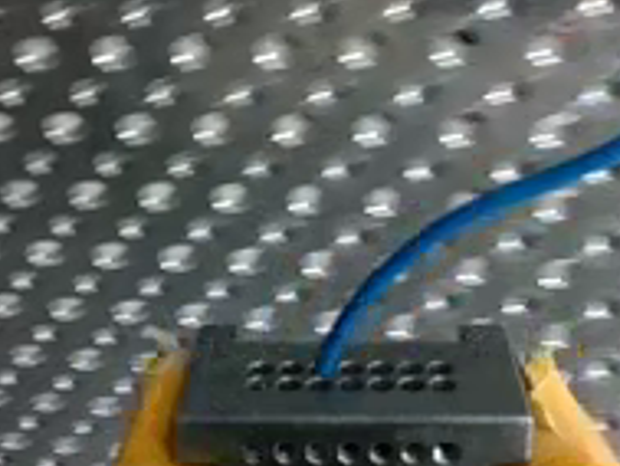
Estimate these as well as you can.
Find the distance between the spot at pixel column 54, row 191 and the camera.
It's about 26.2 centimeters away.
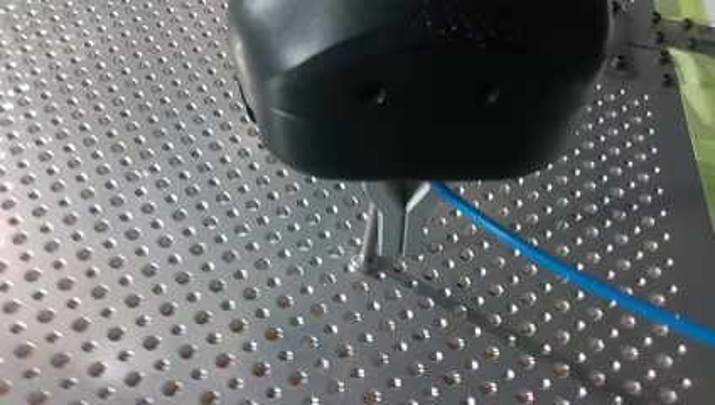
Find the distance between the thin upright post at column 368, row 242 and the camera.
It's about 29.3 centimeters away.
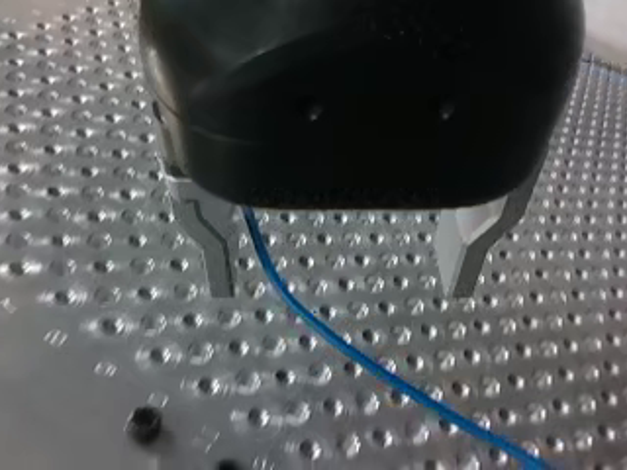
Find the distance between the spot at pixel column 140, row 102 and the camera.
It's about 30.8 centimeters away.
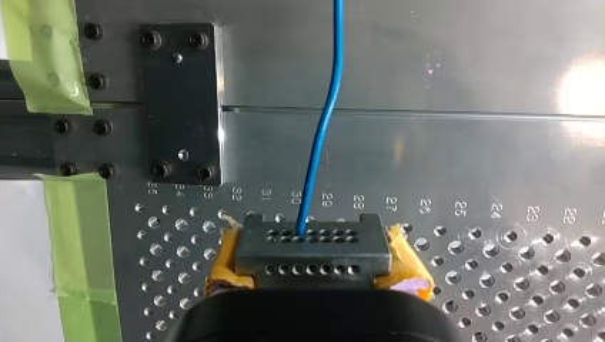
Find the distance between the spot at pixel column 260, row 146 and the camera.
It's about 27.0 centimeters away.
